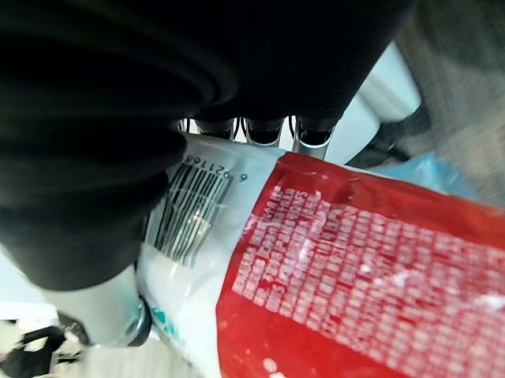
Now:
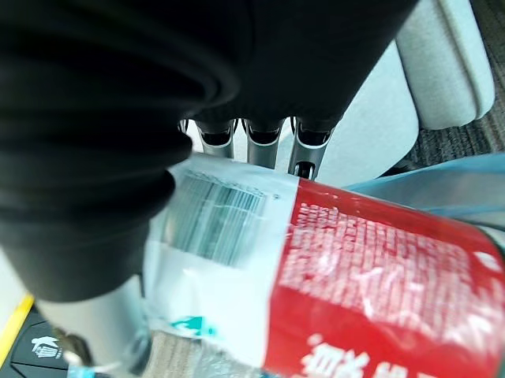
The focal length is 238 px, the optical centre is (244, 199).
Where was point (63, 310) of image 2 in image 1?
on the gripper
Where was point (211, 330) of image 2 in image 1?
moved
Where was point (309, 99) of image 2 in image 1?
on the gripper
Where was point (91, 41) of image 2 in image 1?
on the gripper
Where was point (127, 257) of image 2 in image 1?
on the gripper
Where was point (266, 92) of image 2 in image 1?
on the gripper
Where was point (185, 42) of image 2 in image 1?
on the gripper
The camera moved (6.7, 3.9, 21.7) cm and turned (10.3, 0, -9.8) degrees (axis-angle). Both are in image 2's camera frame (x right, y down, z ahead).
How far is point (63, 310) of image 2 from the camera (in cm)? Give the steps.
Match in image 1: it moves with the camera, so can't triangulate
Estimated depth ≈ 6.1 cm
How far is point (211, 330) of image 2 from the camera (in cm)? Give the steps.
Match in image 1: it moved, so can't triangulate
Estimated depth ≈ 7.2 cm
